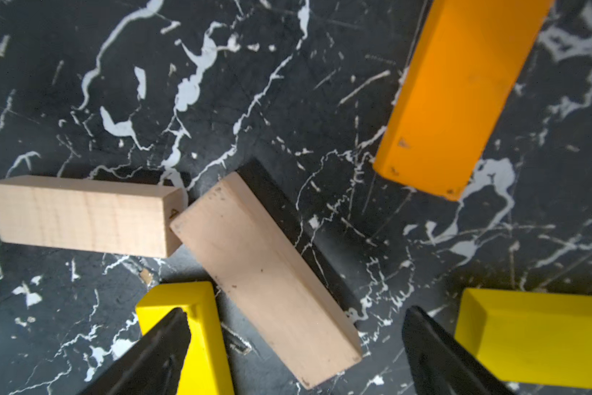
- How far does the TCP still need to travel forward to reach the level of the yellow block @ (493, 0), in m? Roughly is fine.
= 0.02
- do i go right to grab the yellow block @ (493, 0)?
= yes
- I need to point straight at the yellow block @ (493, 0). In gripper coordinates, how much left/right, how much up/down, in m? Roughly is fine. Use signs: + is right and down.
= 0.06, -0.10
